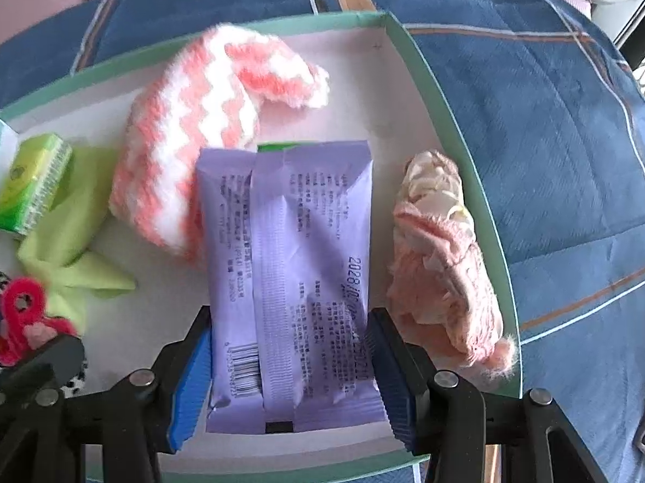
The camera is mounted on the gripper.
Q: How wide does the purple pack near x=284, y=218 measure in cm? Answer in a sentence.
A: In reality, the purple pack near x=284, y=218 is 5.1 cm wide.
Q: How far back from the lens is the tray in cm? Answer in a sentence.
A: Seen from the camera, the tray lies at a depth of 18.0 cm.
Q: If I'm looking through this camera, how far away is the lime green cloth in cm? Answer in a sentence.
A: The lime green cloth appears at a camera distance of 13.0 cm.
